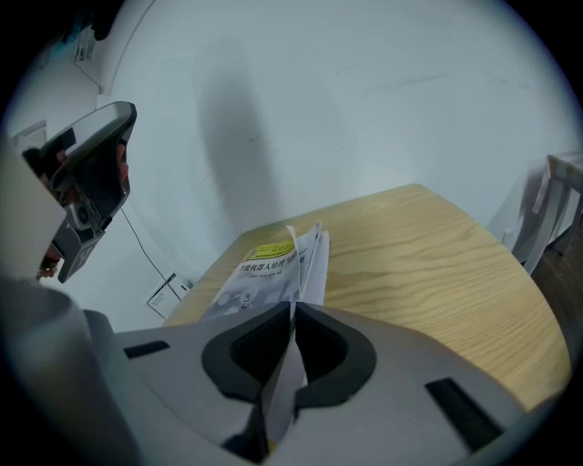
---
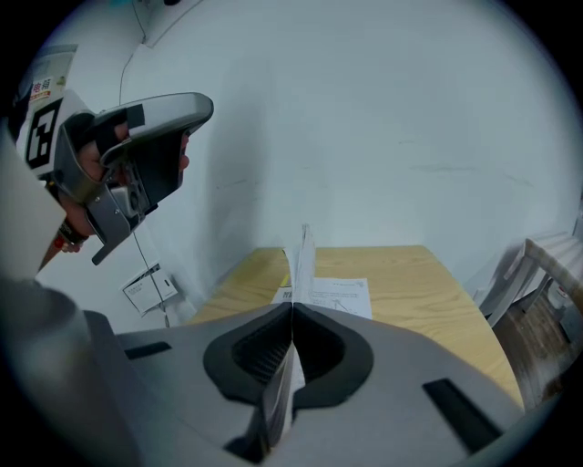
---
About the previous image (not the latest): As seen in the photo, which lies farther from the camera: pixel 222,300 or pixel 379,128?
pixel 379,128
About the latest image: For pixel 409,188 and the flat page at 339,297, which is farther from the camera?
pixel 409,188
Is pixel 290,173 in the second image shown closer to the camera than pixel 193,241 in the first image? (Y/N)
Y
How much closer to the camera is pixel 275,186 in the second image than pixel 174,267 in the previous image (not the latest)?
40 cm
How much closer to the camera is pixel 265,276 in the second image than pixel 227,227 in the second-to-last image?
17 cm
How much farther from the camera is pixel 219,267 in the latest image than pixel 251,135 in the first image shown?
31 cm
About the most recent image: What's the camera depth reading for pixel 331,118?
30 cm
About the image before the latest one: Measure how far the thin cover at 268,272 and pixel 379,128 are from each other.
39 cm
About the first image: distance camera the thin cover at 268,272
22 cm
